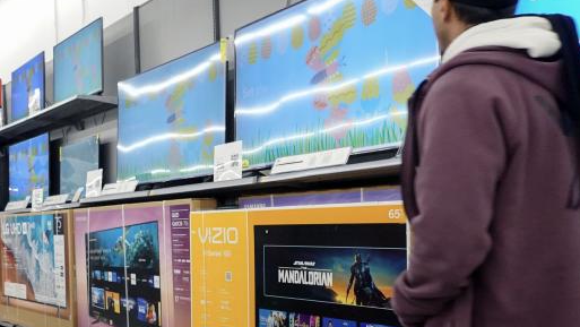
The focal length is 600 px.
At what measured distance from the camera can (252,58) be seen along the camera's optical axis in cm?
309

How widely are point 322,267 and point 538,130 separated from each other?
1.21 m

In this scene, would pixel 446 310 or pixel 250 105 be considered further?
pixel 250 105

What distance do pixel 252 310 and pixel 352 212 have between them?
61 cm

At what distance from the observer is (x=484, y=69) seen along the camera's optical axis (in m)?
1.03

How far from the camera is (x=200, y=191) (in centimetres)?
335

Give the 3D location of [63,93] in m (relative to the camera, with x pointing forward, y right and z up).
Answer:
(5.34, -2.02, 0.63)

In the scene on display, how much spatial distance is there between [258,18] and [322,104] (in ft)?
3.06

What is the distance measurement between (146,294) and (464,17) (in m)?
2.75

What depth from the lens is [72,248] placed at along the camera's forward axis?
4.24m

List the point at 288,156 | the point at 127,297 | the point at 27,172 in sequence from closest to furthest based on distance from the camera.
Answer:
the point at 288,156 < the point at 127,297 < the point at 27,172

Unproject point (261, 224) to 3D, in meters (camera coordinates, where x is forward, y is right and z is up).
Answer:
(2.34, -0.11, -0.24)

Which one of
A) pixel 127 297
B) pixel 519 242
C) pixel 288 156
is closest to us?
pixel 519 242

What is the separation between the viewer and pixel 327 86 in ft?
8.72

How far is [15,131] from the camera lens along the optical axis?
641 centimetres

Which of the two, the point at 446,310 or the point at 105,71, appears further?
the point at 105,71

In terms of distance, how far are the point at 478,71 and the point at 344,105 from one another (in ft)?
5.04

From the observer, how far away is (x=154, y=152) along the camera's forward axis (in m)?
3.81

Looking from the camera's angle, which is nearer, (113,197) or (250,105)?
(250,105)

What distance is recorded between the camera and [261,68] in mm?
3027

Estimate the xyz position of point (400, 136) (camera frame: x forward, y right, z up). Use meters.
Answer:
(2.31, 0.43, 0.10)

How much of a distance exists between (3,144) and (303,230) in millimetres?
6035

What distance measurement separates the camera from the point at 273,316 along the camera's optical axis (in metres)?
2.26
